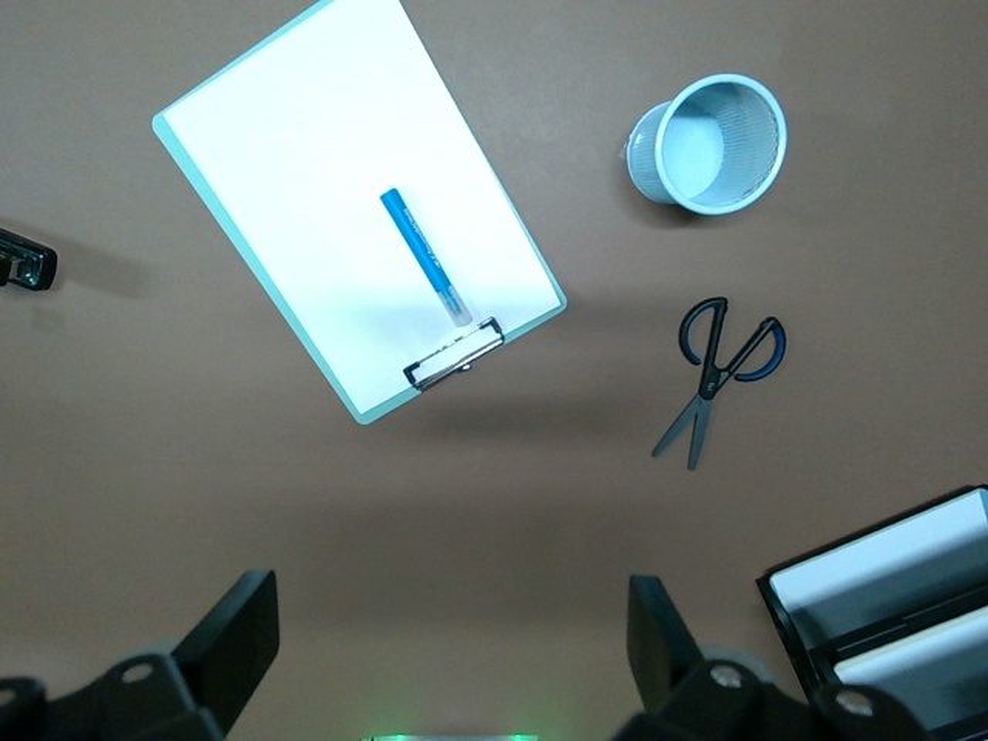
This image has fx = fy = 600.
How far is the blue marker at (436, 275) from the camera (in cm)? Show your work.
Actual size ≈ 12.9 cm
Edge pixels: (387, 191), (465, 324)
Apparent size = √((465 - 387)² + (324 - 191)²) = 154 px
Depth = focal length × actual size / apparent size = 600 × 12.9 / 154 = 50.3 cm
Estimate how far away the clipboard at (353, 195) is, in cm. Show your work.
Actual size ≈ 30.7 cm
Edge pixels: (262, 42), (458, 369)
Apparent size = √((458 - 262)² + (369 - 42)²) = 381 px
Depth = focal length × actual size / apparent size = 600 × 30.7 / 381 = 48.3 cm
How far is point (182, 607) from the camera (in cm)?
60.6
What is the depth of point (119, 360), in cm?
53.7
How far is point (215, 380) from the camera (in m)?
0.543
